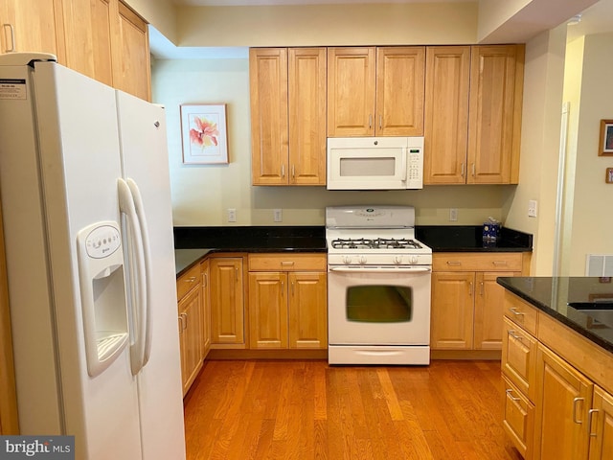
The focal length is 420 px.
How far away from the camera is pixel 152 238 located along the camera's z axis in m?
1.50

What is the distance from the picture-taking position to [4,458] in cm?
109

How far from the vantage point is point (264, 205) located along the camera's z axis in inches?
143

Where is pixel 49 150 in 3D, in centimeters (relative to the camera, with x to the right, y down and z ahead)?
(-63, -19, 102)

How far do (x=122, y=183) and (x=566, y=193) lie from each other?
3.84 meters

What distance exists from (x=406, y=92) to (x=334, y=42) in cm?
66

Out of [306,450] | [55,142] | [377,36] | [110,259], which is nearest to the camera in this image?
[55,142]

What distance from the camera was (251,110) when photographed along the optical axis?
10.5ft

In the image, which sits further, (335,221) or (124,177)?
(335,221)

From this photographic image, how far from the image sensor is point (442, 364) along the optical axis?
3197mm

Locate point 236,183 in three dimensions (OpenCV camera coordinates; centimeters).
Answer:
(-61, -40, 361)

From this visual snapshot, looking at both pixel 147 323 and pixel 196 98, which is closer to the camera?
pixel 147 323

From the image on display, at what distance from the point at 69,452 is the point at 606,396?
5.25 feet

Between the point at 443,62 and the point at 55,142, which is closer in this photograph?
the point at 55,142

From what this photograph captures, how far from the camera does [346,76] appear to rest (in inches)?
125

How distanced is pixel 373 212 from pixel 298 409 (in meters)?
1.70

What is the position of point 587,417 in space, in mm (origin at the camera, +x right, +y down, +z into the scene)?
(956, 637, 1412)

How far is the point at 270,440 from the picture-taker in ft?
7.48

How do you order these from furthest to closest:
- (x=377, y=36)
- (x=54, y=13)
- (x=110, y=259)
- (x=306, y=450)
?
1. (x=377, y=36)
2. (x=306, y=450)
3. (x=54, y=13)
4. (x=110, y=259)

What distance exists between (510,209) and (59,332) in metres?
3.32

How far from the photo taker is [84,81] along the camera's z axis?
3.70 ft

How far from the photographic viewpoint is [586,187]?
3652 mm

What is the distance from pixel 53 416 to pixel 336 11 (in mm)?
3058
